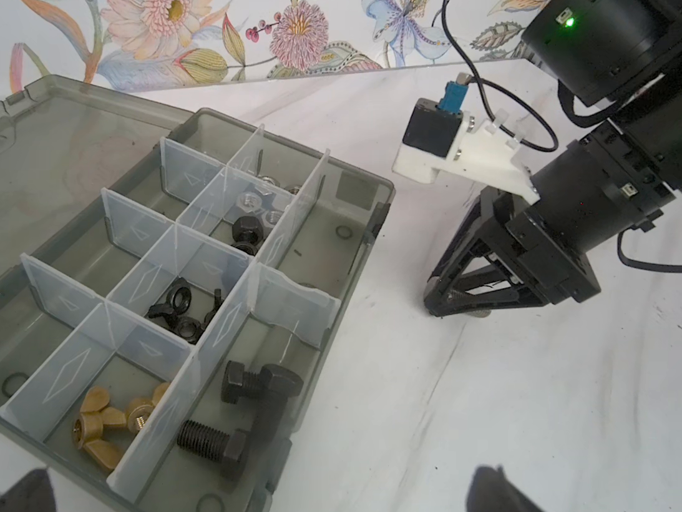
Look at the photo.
Estimate the true distance between the spot at (508, 384) and the spot at (182, 79). [mm] Number only.
488
Estimate the true distance between the spot at (671, 328) and the spot at (102, 414). [mm] Number only.
463
Estimate the true distance between the spot at (534, 474) and the spot at (516, 142). [mm] Number only.
199
Estimate the distance between the camera and the spot at (182, 79). [mm] Number only.
527
How far into the scene is the spot at (102, 414), counting from the camera? [mm] Number only.
229
How much farther than the spot at (367, 399) is the spot at (671, 328) from the camera? [mm] Number only.
126
What depth does the camera see the spot at (534, 474) at? [mm] Number only.
298
